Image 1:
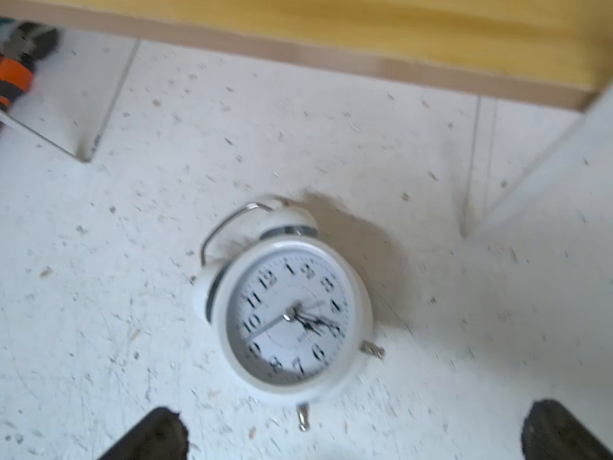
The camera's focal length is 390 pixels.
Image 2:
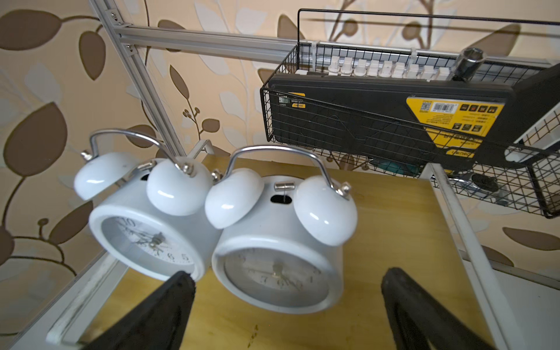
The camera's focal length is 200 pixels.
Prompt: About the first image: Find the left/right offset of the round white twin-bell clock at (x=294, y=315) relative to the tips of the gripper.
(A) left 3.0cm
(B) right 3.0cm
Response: A

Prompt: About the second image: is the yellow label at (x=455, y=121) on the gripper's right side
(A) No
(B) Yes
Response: B

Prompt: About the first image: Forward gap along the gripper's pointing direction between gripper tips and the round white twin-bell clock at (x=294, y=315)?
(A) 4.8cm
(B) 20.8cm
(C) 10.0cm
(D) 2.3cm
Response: C

